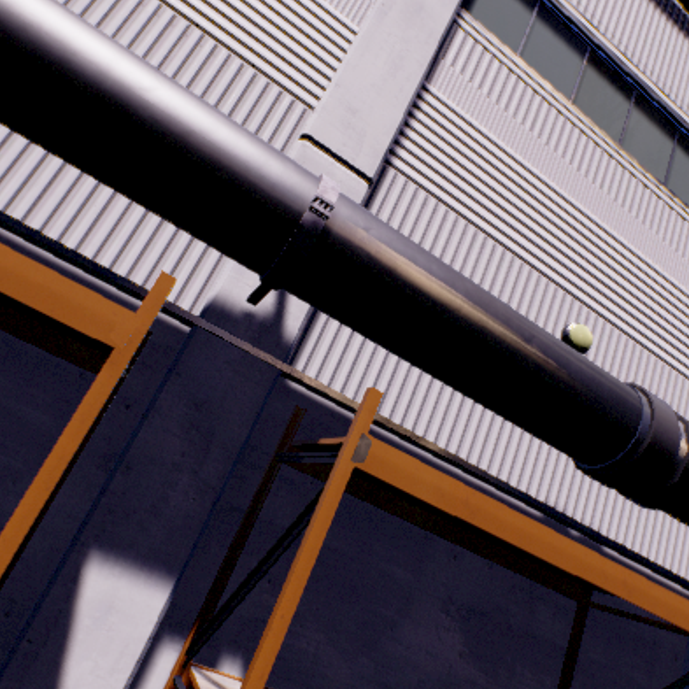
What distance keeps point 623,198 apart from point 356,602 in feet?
23.8

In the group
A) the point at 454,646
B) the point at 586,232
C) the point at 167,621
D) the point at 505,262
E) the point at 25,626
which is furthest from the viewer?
the point at 586,232

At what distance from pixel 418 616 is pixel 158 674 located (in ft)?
8.90

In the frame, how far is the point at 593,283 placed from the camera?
818cm

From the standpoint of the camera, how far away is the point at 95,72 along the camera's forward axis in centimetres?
426

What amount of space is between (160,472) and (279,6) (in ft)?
18.3

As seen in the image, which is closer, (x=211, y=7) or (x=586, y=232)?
(x=211, y=7)

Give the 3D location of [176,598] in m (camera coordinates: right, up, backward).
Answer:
(-1.55, -2.37, -5.30)

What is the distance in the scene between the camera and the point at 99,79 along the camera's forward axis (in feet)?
14.0

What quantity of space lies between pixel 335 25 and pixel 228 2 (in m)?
1.34

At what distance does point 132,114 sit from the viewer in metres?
4.33

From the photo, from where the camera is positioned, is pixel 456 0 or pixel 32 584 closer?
pixel 32 584

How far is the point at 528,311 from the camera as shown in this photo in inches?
299

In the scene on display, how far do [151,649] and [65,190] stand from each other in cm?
435

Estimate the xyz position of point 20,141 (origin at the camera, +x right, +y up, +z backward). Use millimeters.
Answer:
(-3026, 1904, -5485)

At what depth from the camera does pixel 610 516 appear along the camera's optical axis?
24.7 feet

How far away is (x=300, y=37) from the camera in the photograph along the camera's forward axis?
6.90 m

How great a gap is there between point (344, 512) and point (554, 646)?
335 centimetres

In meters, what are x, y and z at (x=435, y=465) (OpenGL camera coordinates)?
(1.10, -1.45, -6.61)

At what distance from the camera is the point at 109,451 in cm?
530

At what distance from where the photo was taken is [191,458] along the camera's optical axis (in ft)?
17.6

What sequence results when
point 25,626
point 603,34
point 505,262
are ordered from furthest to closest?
point 603,34
point 505,262
point 25,626

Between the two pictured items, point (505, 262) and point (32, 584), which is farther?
point (505, 262)
